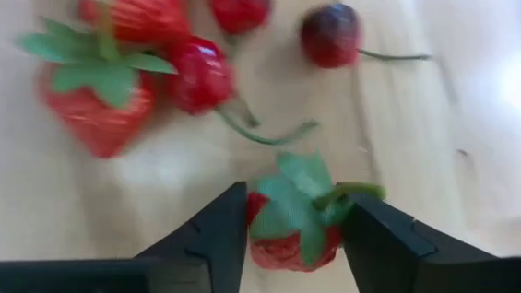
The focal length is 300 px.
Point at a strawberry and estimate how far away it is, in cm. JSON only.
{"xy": [97, 85], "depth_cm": 7.8}
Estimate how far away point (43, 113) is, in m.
0.107
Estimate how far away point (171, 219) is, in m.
0.110
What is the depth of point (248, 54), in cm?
11.5
